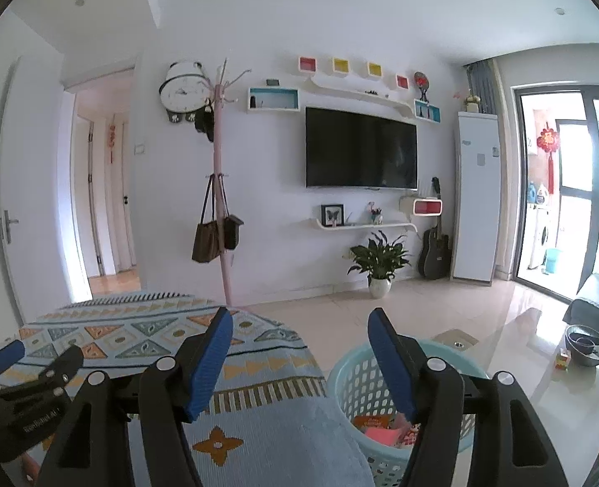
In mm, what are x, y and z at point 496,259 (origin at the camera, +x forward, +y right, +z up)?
(2174, 2139, -160)

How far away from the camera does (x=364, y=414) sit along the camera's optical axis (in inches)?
16.85

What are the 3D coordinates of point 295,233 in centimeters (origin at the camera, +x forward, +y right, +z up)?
(196.2, -3.0, 7.8)

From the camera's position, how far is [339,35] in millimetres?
1696

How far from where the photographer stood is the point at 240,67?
5.149ft

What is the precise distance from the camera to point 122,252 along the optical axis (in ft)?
9.329

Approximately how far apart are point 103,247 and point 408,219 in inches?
140.94

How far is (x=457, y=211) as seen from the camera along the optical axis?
216.8cm

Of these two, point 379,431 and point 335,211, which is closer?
point 379,431

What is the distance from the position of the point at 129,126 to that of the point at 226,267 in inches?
51.52

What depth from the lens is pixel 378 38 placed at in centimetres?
178.8

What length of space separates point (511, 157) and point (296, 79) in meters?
2.268

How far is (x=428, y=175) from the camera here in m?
2.224

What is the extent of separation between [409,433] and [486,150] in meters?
2.520

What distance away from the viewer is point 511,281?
211.4 centimetres

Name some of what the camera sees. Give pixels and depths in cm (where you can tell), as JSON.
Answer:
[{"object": "pink coat stand", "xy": [218, 157], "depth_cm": 149.3}, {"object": "round clock", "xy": [181, 91], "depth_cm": 146.7}, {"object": "glass door", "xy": [574, 185]}, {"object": "black television", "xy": [362, 148], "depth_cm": 191.9}, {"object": "green basket", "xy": [357, 380], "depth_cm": 40.5}, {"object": "trash", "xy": [380, 432], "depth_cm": 31.3}]

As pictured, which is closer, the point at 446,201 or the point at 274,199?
the point at 274,199

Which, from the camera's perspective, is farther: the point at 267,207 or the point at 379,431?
the point at 267,207
